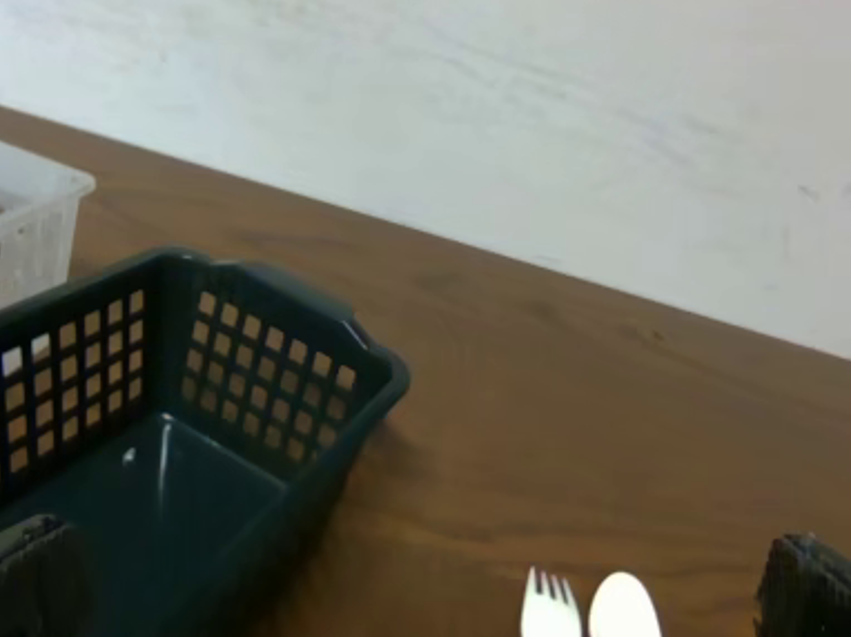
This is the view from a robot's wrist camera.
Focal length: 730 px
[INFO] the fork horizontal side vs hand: Right
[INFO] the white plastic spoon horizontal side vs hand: Right
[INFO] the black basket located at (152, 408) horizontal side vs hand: Left
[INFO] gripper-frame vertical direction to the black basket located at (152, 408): Down
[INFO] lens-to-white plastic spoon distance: 32 centimetres
